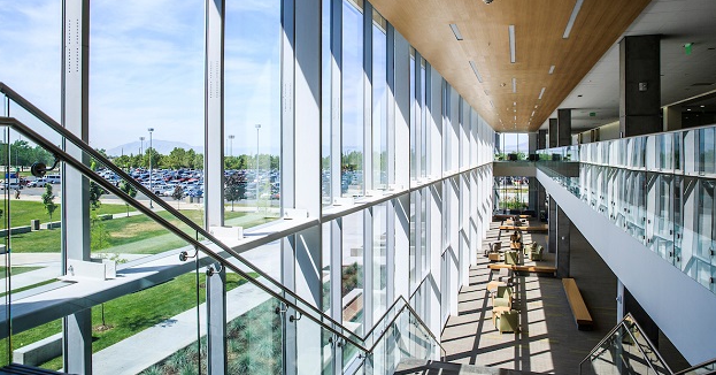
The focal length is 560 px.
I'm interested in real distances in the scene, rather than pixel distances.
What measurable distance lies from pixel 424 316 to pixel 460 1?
8.96 metres

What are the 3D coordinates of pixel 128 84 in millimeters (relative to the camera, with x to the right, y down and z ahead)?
(-1573, -704, 3836)

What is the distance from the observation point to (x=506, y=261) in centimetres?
2408

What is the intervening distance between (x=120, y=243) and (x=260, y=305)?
45.2 inches

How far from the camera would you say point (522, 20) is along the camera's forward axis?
770 cm

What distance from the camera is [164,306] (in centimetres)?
300

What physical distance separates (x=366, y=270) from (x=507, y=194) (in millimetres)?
38964

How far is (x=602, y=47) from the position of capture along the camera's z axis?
33.2ft

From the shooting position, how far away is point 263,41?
5.62 m

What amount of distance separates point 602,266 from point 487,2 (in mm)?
22352

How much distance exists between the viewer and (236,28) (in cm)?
513

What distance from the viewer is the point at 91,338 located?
2729 millimetres

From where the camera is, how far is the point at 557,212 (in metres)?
25.2

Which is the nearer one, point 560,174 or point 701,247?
point 701,247

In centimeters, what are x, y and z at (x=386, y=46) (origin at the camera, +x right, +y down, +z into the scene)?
(55, -268, 1065)

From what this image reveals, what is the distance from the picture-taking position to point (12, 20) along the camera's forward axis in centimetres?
294

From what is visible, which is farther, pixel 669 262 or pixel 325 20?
pixel 325 20

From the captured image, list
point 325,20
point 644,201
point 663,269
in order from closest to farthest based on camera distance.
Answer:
1. point 663,269
2. point 644,201
3. point 325,20

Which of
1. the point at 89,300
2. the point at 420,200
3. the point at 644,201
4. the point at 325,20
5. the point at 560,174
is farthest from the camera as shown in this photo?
the point at 560,174

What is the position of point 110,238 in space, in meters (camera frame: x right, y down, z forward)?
(-1.46, 0.30, 3.31)

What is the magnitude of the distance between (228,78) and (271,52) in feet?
3.02

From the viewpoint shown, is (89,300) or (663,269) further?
(663,269)

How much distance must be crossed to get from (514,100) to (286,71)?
48.5 ft
